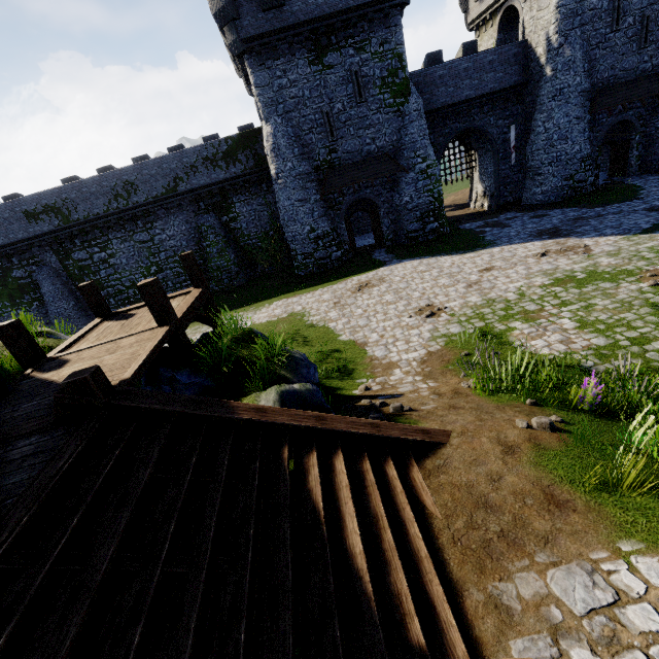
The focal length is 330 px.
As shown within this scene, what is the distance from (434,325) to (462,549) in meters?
9.22

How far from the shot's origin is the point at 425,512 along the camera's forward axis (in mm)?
4199

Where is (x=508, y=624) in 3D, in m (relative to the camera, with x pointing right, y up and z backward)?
(1.65, -2.72, -3.04)

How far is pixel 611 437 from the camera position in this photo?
5492 mm

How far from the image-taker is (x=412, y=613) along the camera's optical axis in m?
3.03

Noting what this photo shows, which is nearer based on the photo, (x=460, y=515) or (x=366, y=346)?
(x=460, y=515)

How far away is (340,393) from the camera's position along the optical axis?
9695 millimetres

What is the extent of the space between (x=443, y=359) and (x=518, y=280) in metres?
6.34

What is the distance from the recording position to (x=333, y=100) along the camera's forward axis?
21.2 metres

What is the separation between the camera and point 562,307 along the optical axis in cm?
1109

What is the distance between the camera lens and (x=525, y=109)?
84.5 feet

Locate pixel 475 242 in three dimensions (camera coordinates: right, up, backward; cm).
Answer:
(929, 555, -2102)

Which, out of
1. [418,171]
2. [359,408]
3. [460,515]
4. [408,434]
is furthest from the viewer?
[418,171]

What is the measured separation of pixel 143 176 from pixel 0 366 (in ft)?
69.7

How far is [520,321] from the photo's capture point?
35.9 ft

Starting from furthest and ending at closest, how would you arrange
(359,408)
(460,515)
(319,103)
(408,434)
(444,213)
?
1. (444,213)
2. (319,103)
3. (359,408)
4. (408,434)
5. (460,515)

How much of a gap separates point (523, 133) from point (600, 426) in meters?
29.2

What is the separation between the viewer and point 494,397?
724 centimetres

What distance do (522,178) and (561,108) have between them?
5787 mm

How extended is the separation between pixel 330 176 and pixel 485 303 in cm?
1491

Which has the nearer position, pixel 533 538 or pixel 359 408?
pixel 533 538

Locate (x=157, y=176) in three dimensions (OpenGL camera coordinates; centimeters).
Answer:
(-1251, 1109, -2391)
